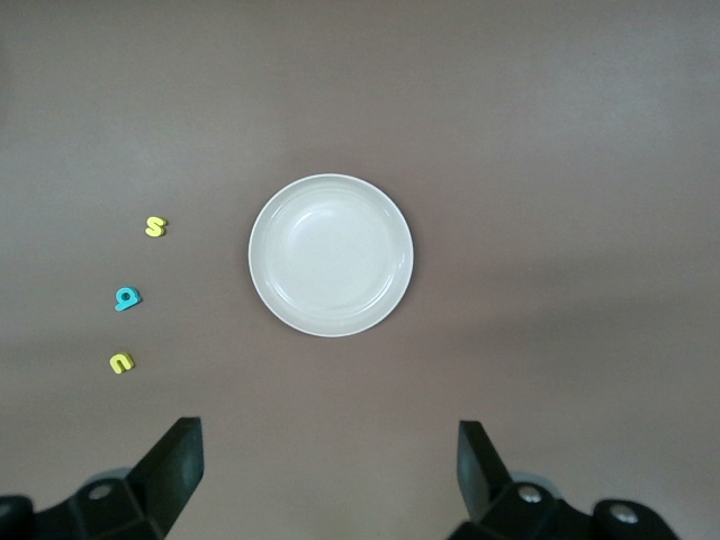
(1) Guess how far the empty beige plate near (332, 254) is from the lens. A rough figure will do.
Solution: Roughly 21 inches.
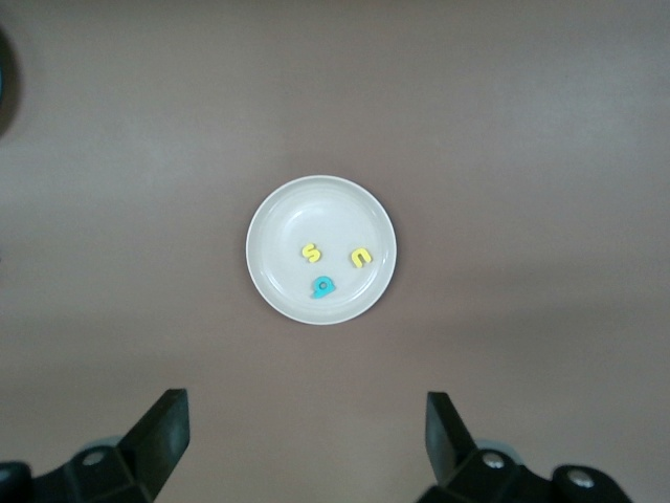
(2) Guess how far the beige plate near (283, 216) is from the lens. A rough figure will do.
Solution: Roughly 21 inches.
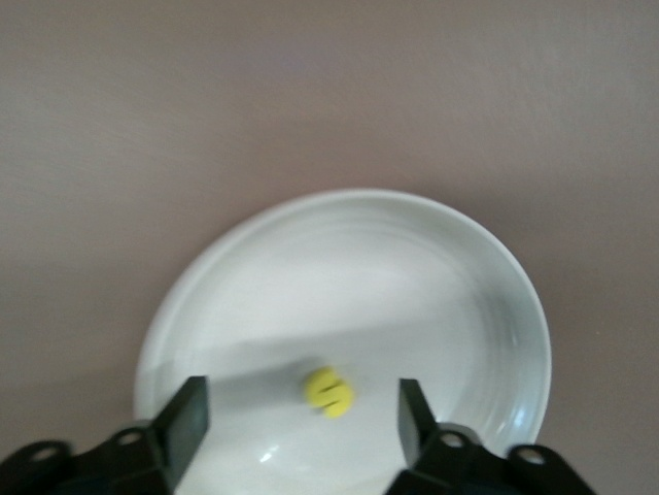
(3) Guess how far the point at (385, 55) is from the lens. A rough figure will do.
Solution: Roughly 7 inches.
